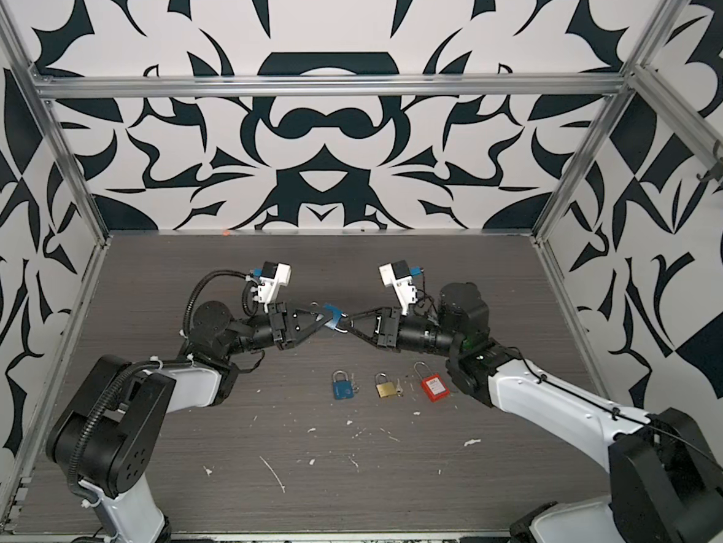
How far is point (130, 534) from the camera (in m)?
0.595
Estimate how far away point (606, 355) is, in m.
1.040
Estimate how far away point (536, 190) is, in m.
1.183
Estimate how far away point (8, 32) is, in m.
0.856
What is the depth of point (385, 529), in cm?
79.5
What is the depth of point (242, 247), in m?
1.248
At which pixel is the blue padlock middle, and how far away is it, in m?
(344, 389), 0.950 m
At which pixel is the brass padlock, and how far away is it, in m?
(385, 387), 0.965 m
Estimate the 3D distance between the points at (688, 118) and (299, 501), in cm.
94.7
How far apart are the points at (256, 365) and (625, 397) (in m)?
0.782
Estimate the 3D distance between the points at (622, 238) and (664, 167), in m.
0.165
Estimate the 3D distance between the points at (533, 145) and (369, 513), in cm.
88.7
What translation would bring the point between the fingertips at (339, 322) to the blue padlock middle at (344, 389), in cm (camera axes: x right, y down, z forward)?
2.3, 15.1, 17.3
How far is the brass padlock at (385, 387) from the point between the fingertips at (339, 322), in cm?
26.6
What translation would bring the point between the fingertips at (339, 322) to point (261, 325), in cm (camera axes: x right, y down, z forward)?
-12.9, 0.3, -2.3
